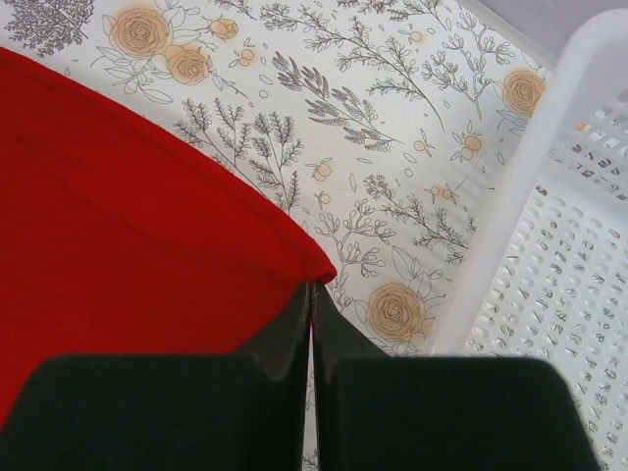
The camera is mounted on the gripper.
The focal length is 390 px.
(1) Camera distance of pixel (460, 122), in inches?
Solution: It's 11.3in away.
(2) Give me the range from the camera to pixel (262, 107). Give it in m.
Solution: Somewhere near 0.269m.
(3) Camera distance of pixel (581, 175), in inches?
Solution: I'd say 10.7in.
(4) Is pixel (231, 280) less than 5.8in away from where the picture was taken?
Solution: no
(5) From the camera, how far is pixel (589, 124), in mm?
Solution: 239mm.
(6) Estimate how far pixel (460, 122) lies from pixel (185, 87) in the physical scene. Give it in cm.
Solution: That's roughly 20.0cm.
